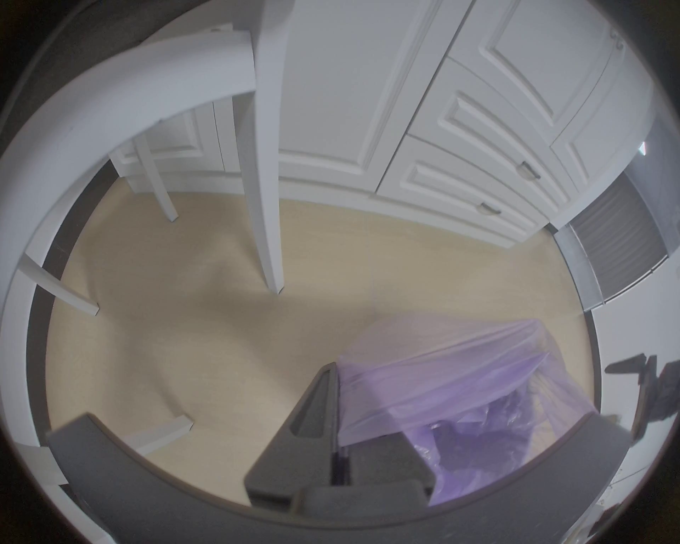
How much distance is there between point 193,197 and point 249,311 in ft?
1.31

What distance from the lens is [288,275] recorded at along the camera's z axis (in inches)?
15.75

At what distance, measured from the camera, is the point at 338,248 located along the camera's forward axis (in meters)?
0.47

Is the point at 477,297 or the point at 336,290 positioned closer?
the point at 336,290

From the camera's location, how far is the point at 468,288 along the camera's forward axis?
519 millimetres

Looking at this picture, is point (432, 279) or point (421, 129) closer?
point (421, 129)

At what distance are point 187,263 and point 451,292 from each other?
705 mm

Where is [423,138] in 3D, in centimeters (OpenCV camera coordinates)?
(18.2, -29.4, 32.4)

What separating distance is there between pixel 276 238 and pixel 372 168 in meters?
0.32

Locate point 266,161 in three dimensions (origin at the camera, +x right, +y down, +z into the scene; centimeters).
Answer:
(-6.0, -9.0, 12.9)

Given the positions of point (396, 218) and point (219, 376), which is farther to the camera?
point (396, 218)

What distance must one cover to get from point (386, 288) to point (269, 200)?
0.35 meters

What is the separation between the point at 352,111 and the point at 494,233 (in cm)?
71.7

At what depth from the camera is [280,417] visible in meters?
0.27

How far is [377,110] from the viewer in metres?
0.28

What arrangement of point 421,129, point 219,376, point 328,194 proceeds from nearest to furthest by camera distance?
point 219,376
point 421,129
point 328,194

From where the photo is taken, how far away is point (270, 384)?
0.29m

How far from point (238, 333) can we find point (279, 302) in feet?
0.33

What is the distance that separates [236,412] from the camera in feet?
0.83

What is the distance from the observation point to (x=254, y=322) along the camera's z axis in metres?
0.34

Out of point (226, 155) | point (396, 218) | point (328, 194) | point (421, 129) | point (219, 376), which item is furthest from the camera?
point (396, 218)

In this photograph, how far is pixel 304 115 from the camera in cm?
28.9

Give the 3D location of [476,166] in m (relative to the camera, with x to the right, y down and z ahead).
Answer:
(0.354, -0.275, 0.367)
